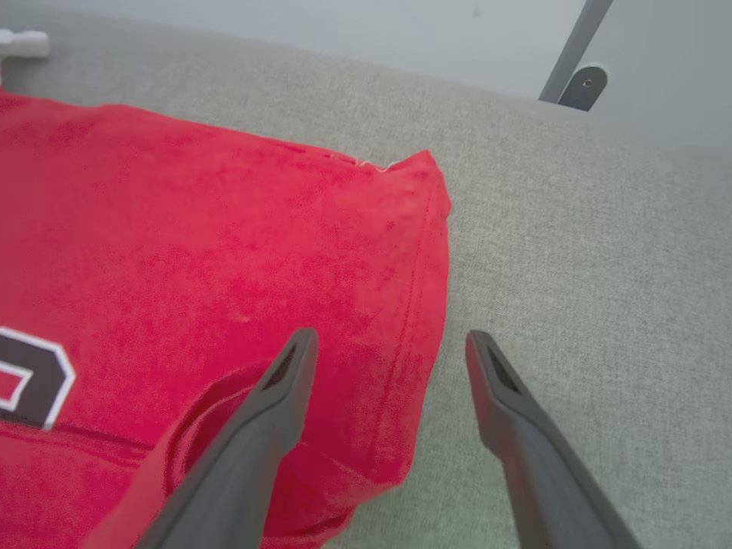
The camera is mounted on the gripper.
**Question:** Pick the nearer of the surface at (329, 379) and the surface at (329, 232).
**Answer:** The surface at (329, 379)

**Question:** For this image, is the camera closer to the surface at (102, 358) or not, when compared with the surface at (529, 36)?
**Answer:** Yep

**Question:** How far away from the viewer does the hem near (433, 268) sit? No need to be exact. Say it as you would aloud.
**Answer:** Nineteen centimetres

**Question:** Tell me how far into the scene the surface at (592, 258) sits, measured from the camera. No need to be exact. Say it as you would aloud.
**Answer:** Twenty-one centimetres

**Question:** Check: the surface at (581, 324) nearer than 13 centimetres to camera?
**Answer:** Nope

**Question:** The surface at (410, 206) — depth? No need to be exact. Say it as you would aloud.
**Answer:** Twenty centimetres

